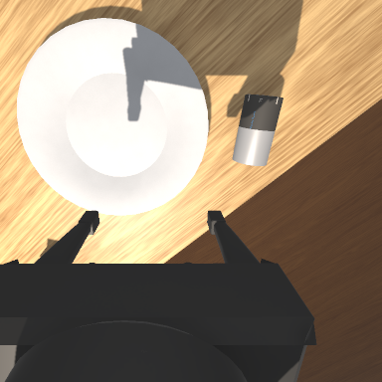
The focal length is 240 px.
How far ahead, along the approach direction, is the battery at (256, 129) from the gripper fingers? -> Something like 7.3 centimeters.
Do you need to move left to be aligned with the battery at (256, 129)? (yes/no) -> No
